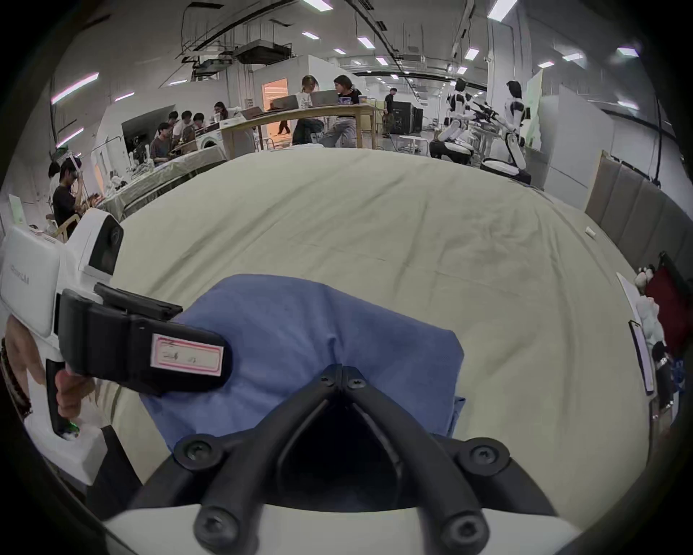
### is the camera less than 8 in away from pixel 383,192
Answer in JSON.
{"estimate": false}

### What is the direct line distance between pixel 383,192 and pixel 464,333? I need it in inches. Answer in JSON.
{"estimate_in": 12.8}

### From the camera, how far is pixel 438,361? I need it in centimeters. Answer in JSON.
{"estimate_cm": 11.4}

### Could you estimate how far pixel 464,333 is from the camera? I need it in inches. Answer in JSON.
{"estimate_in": 6.4}

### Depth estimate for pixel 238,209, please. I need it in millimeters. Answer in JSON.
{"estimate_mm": 365}

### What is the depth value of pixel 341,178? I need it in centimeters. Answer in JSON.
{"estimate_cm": 47.3}

